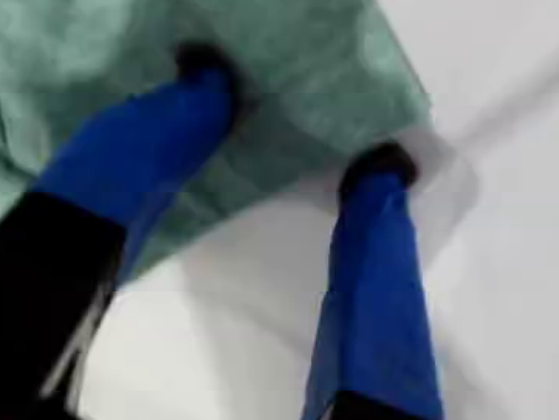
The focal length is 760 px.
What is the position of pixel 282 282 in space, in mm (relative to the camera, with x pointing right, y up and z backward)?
(1, -29, -297)

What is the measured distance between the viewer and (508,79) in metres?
0.23

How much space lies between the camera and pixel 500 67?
22.7 cm

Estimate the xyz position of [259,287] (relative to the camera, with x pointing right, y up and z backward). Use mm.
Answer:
(-8, -31, -302)

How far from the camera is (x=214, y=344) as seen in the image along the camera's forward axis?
0.32 metres

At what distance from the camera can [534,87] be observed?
225mm

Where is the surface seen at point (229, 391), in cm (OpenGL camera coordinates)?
(-2.1, -7.9, -33.1)

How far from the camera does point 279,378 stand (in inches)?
12.50

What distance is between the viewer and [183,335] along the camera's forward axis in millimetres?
329

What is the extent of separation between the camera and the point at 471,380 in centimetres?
27.4

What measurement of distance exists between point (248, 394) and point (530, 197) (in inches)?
6.06

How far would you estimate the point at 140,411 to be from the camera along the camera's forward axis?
354 mm

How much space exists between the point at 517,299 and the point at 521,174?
46 millimetres

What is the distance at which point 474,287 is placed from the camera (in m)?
0.26

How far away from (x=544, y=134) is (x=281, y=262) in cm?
11.2
